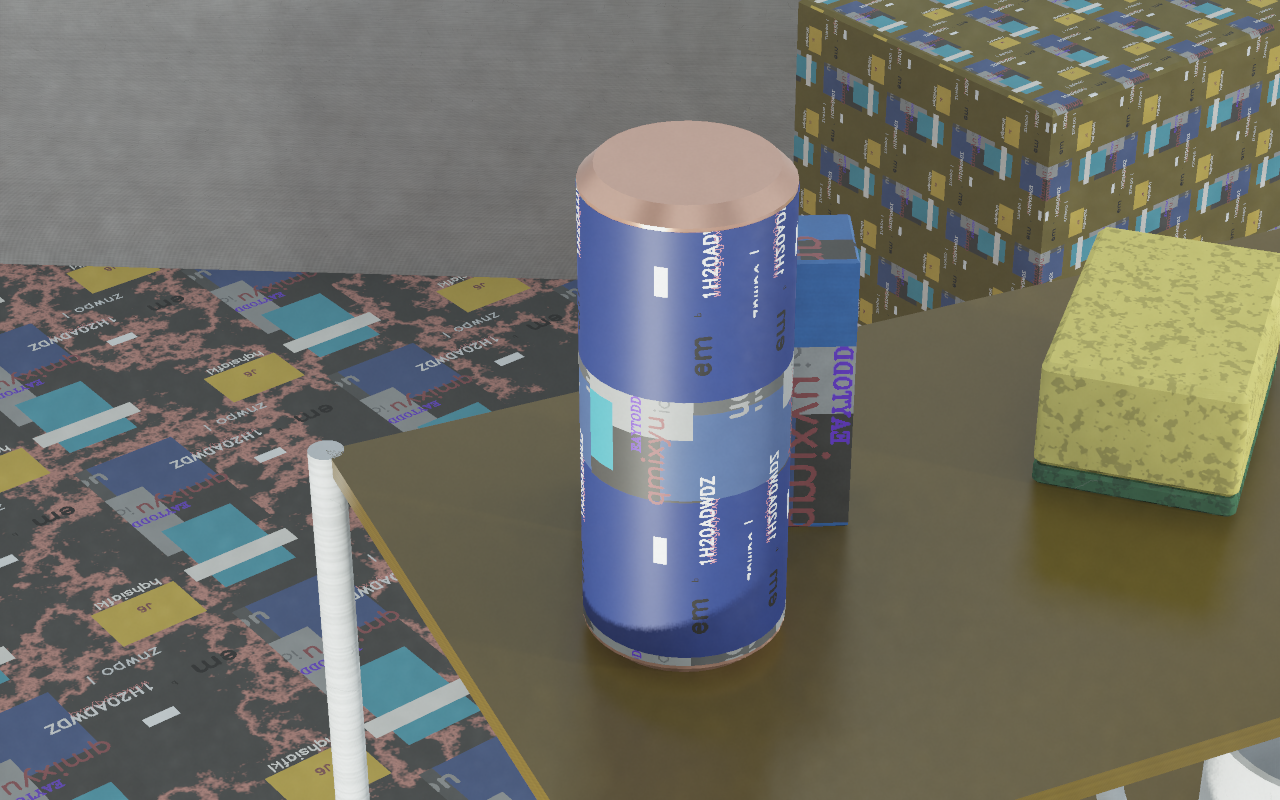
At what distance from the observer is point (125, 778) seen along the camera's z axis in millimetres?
2730

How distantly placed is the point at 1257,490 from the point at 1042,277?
1.763 m

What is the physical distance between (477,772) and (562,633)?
2.082m

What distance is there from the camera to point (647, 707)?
0.659 m

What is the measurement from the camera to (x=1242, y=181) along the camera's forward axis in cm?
263.7

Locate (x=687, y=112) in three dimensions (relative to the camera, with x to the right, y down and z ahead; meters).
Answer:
(0.063, -0.383, 3.499)

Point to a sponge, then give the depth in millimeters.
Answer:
(1160, 372), 721 millimeters

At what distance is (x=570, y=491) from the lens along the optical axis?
74.3 cm

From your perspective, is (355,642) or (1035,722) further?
(355,642)

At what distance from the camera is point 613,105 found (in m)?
3.500

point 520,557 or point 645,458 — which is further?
point 520,557

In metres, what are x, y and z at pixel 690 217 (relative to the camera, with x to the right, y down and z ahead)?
(0.012, -0.042, 0.601)

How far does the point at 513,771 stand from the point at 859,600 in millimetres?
2076

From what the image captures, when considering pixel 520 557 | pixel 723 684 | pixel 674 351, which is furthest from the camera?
pixel 520 557

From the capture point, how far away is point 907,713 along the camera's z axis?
25.86 inches

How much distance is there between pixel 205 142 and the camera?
3566mm

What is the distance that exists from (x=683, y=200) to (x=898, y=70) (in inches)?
77.67

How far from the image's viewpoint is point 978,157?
2.494 m
